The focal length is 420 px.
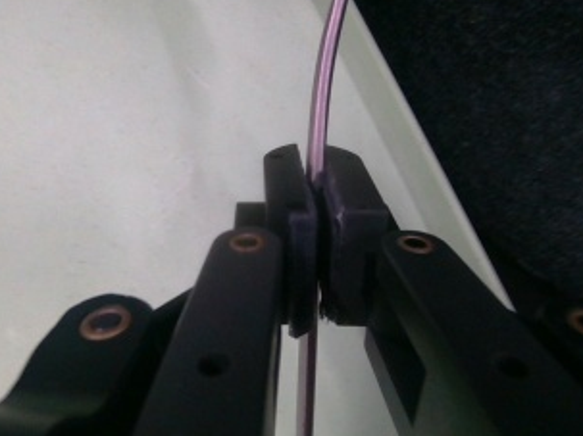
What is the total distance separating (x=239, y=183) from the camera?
154 mm

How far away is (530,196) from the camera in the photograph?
17.4 cm

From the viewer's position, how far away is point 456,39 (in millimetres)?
164

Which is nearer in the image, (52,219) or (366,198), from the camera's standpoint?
(366,198)

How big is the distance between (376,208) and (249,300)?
0.033 meters

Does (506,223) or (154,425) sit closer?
(154,425)

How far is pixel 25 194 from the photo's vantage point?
154mm

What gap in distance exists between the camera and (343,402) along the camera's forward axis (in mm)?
142

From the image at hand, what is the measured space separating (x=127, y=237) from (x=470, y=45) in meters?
0.149

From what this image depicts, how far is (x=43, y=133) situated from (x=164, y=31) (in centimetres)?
6.2

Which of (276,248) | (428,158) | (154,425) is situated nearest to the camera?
(154,425)

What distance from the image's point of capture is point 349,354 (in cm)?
14.4

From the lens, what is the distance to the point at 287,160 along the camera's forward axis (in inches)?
3.93

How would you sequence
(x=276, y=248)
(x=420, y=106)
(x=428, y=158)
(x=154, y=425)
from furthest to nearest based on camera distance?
(x=420, y=106)
(x=428, y=158)
(x=276, y=248)
(x=154, y=425)

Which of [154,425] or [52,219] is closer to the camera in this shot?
[154,425]

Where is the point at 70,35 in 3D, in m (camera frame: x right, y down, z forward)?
(-0.088, -0.073, 0.163)

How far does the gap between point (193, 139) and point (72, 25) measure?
0.070 m

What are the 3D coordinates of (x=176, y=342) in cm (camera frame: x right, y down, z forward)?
(-1.6, 1.7, 5.5)

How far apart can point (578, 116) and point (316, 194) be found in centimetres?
12.4

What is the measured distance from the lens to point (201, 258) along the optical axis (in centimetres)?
15.0

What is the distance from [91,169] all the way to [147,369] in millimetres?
116

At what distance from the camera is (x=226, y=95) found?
0.519 feet

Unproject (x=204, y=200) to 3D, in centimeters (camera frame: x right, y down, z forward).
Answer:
(-3.2, -0.6, 15.3)
